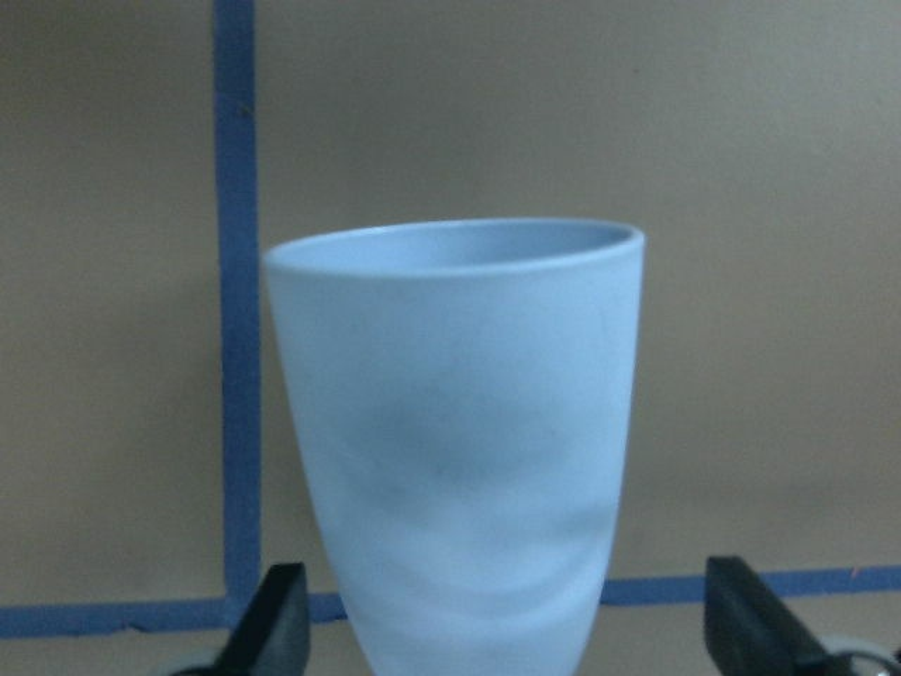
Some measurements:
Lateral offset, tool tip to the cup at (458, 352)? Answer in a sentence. The TCP must translate sideways to align with the cup at (458, 352), by 1.1 cm to the left.
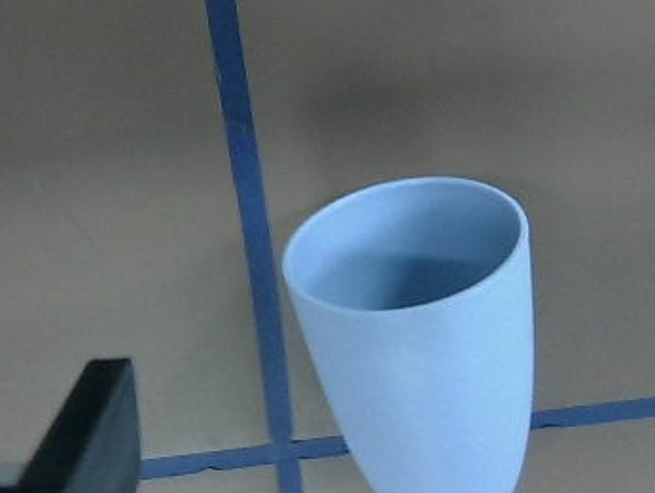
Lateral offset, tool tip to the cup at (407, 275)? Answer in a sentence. The TCP must translate sideways to align with the cup at (407, 275), by 1.2 cm to the right.
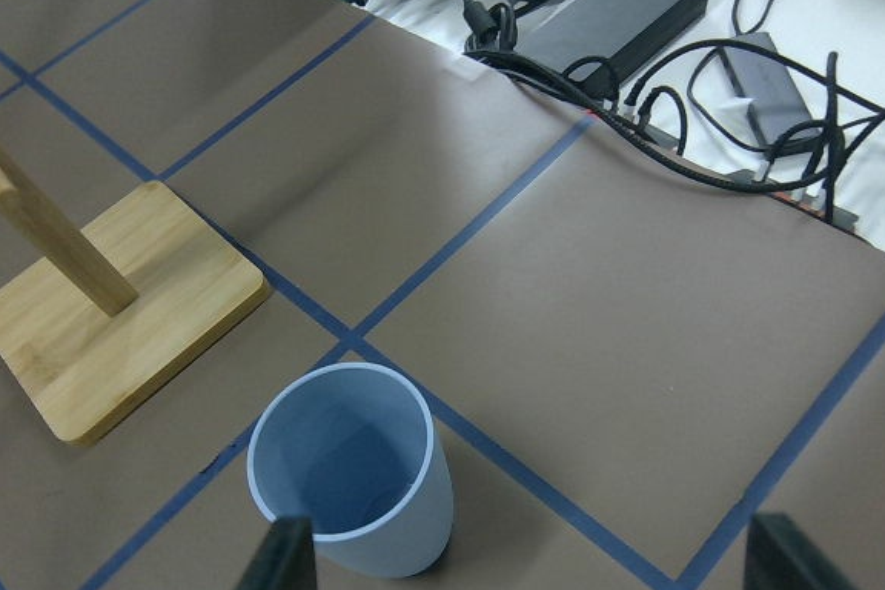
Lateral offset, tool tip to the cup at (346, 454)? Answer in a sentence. The TCP must translate sideways to align with the cup at (346, 454), by 8.1 cm to the left.
